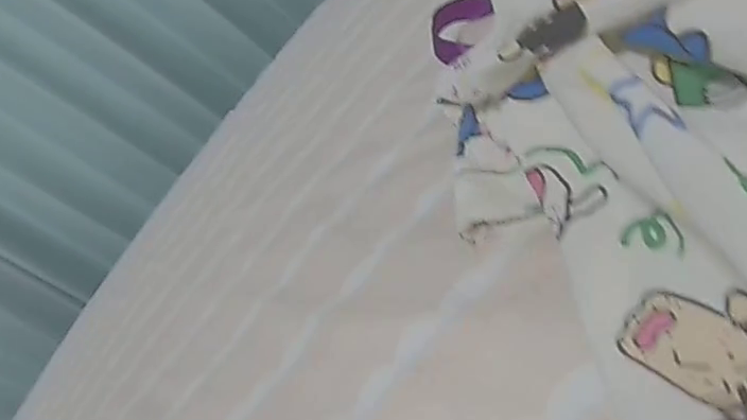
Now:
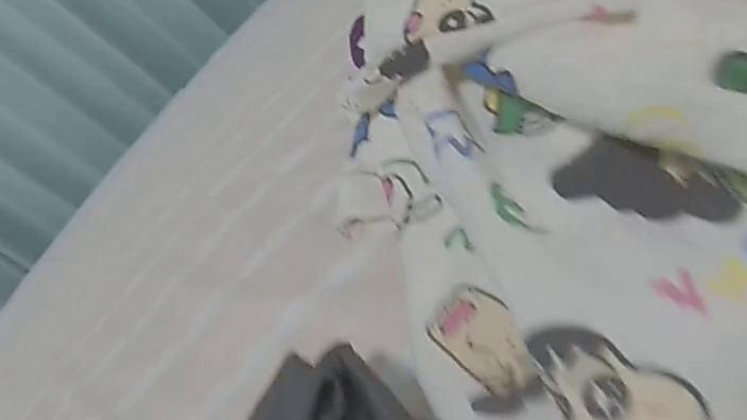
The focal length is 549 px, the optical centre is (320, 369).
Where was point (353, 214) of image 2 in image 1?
[477, 217]
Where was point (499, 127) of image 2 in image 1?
[681, 100]
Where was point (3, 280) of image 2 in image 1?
[58, 313]
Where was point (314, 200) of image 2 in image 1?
[418, 206]
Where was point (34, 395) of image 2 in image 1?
out of view
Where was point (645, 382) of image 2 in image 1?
out of view
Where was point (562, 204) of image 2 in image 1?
out of view
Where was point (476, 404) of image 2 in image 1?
out of view
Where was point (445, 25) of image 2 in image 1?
out of view
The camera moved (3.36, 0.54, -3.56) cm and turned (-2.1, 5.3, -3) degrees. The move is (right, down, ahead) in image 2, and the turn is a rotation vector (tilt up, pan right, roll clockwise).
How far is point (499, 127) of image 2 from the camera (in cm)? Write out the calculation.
Same point in image 1: (681, 100)
Lens distortion: too large to triangulate
Depth by eye ≈ 15.8 cm
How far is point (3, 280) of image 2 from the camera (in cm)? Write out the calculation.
Same point in image 1: (58, 313)
Lens distortion: too large to triangulate
Depth by eye ≈ 137.7 cm
